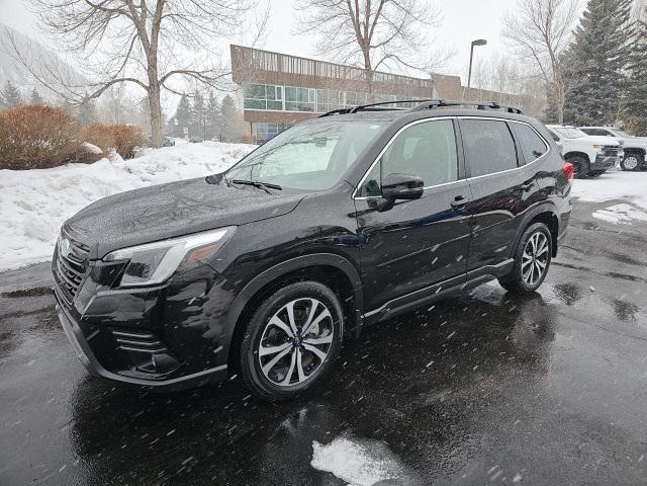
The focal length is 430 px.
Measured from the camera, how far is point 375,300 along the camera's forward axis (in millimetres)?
3096

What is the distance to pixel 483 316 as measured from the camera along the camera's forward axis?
4.09m

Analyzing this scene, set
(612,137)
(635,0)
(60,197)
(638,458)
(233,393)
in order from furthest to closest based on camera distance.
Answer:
(635,0), (612,137), (60,197), (233,393), (638,458)

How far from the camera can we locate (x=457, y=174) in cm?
355

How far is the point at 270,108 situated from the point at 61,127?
34.3 metres

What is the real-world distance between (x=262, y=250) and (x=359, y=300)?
33.9 inches

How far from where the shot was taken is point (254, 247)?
2467mm

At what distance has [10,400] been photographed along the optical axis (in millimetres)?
2814

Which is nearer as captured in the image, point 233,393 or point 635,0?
point 233,393

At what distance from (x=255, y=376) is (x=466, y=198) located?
7.16 feet

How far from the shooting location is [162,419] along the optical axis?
103 inches

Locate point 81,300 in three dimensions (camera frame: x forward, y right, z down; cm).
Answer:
(235, -133, 31)

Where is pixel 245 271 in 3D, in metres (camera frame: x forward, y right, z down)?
(2.43, -0.44, 0.16)

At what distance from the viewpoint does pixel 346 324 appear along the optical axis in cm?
310

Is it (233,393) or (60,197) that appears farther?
(60,197)

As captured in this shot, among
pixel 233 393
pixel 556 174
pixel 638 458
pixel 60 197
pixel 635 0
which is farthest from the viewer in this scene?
pixel 635 0

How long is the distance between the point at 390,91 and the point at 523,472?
30288 mm

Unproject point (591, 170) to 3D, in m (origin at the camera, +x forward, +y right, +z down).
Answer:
(15.26, 9.53, -2.57)

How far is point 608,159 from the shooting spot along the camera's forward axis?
48.9ft

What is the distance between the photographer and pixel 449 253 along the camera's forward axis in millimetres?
3479

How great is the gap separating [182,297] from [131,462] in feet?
3.03

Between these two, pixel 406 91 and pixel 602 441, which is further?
pixel 406 91

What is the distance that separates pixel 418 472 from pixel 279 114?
43.4 m
